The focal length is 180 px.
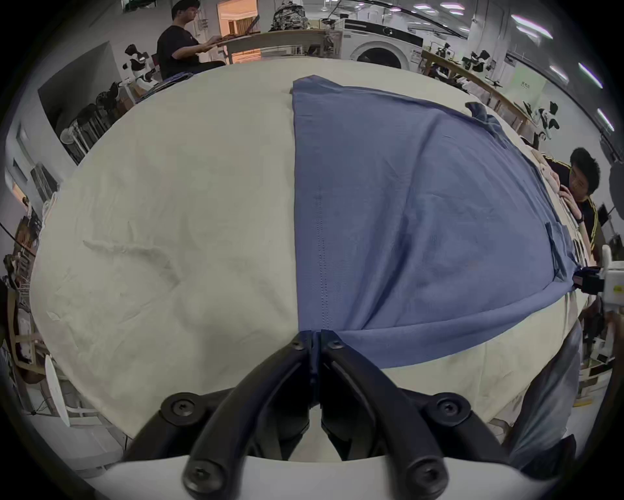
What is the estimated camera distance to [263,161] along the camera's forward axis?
18.0cm

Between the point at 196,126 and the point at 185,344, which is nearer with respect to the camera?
the point at 185,344

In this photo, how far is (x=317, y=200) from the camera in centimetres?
17.8

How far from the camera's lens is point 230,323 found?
0.140 meters

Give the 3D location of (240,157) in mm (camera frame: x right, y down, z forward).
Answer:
(-80, -103, 179)

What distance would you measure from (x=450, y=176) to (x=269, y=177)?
0.244 m

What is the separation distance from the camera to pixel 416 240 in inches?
6.70

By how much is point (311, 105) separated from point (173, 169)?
0.708 ft

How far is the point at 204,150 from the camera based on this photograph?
0.181 metres

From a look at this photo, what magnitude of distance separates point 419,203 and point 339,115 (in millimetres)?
167

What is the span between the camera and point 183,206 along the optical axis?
155 millimetres

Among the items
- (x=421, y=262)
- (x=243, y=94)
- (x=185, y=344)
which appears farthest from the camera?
(x=243, y=94)

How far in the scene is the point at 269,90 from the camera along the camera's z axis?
0.261m

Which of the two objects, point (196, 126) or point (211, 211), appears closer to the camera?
point (211, 211)

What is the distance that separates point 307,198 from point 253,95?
0.266 metres

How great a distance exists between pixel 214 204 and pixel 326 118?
188 millimetres

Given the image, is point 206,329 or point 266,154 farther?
point 266,154

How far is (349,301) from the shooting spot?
0.152m

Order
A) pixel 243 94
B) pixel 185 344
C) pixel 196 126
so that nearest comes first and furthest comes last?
pixel 185 344
pixel 196 126
pixel 243 94

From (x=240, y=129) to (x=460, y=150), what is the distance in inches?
13.87

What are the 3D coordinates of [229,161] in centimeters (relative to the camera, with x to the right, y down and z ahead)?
(-9.0, -9.7, 17.5)

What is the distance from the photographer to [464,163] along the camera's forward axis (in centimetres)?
21.4

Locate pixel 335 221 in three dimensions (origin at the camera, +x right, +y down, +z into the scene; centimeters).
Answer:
(2.2, -2.7, 17.2)
